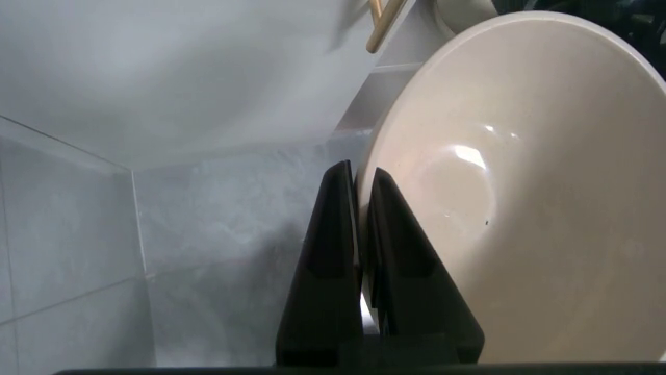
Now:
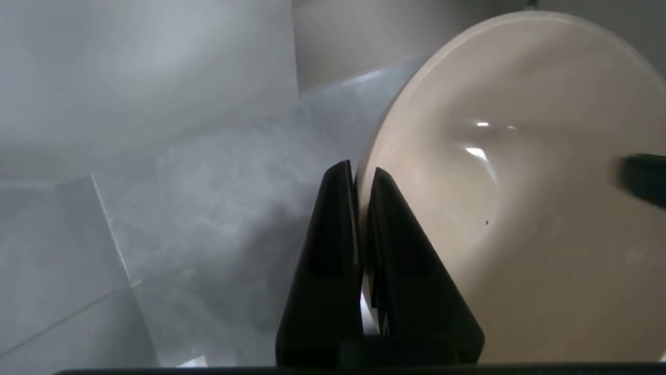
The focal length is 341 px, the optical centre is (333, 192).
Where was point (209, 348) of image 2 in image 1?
[204, 348]
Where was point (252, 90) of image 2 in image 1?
[302, 123]
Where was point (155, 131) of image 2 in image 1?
[215, 143]
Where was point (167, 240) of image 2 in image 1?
[187, 240]
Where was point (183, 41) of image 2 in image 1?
[294, 82]
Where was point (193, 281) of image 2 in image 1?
[202, 281]
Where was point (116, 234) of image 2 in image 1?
[142, 229]
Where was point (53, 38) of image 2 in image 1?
[234, 68]
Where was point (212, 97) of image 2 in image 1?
[274, 123]
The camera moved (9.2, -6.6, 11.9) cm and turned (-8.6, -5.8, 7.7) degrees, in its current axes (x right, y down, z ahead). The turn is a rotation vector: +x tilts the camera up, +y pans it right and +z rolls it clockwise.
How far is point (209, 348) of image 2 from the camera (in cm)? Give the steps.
Match in image 1: (204, 348)
Lens distortion: small
Corrected for the turn = (204, 348) rotated by (8.6, 5.8, -7.7) degrees = (265, 298)
Disparity in x = 265 - 209 = 56 px
Pixels from centre = 265 - 333 = -68 px
Depth = (focal length × move right - pixels from centre × move ahead) / disparity = (341 × 9.2 - (-68) × 11.9) / 56 = (3137.2 - (-809.2)) / 56 = 3946.4 / 56 = 70.5 cm
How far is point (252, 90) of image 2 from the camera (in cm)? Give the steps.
Match in image 1: (302, 123)
Lens distortion: small
Corrected for the turn = (302, 123) rotated by (8.6, 5.8, -7.7) degrees = (323, 71)
Disparity in x = 323 - 252 = 71 px
Pixels from centre = 323 - 333 = -10 px
Depth = (focal length × move right - pixels from centre × move ahead) / disparity = (341 × 9.2 - (-10) × 11.9) / 71 = (3137.2 - (-119)) / 71 = 3256.2 / 71 = 45.9 cm
